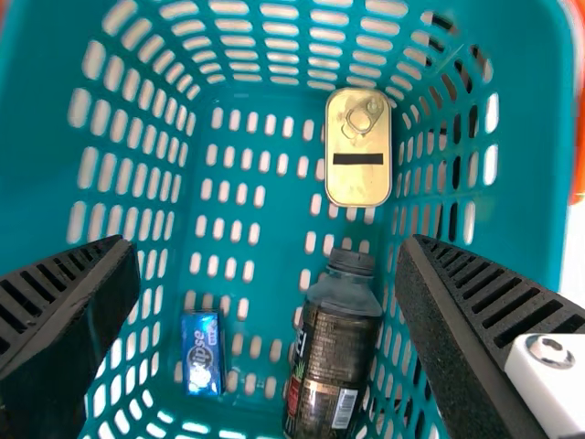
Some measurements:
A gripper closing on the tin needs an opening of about 5.7cm.
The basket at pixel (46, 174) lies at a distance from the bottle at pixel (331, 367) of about 23.4cm.
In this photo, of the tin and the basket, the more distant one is the tin.
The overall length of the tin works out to 10.1cm.
